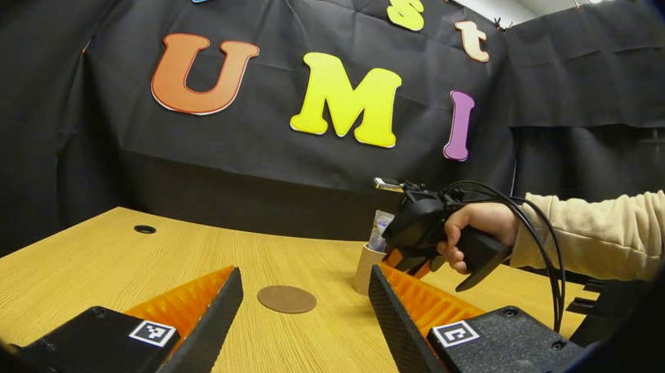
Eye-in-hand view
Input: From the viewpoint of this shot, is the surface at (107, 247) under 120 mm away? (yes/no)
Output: No
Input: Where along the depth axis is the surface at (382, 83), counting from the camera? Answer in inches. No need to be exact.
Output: 31 in
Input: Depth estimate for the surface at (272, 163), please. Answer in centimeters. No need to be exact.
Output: 67 cm
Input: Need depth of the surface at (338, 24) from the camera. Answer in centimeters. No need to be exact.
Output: 73 cm
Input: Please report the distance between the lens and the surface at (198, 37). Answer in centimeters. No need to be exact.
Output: 55 cm
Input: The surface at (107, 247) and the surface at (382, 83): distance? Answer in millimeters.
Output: 874 mm
